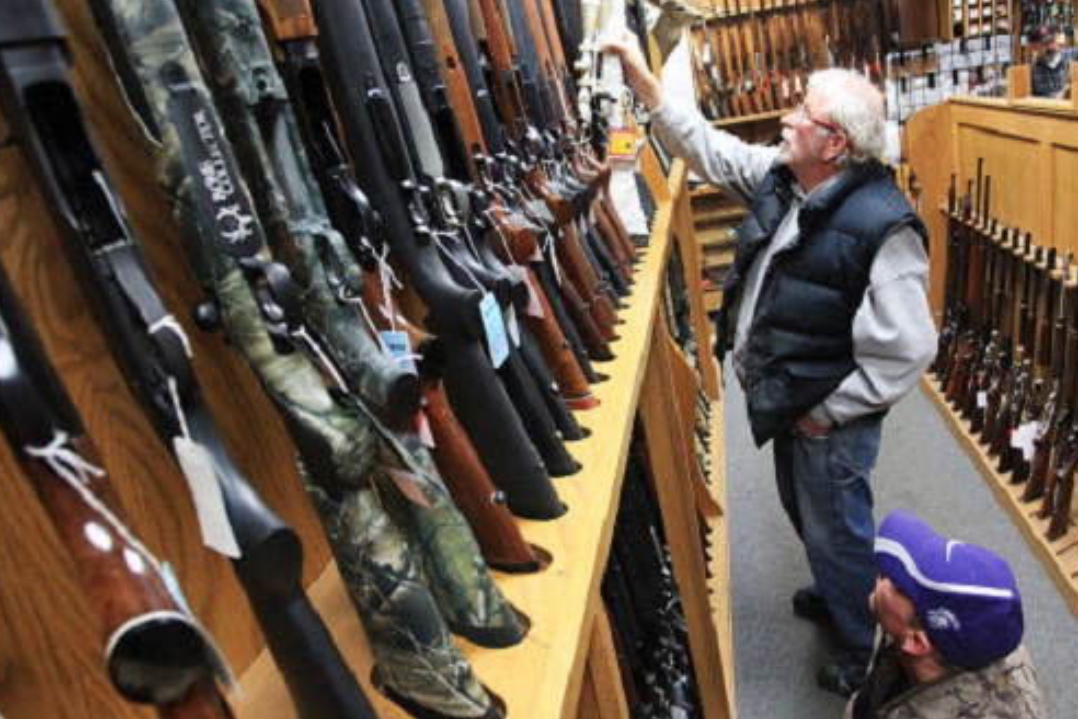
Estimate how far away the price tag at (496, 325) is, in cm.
76.1
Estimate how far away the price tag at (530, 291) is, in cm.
94.2
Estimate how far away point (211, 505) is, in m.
0.413
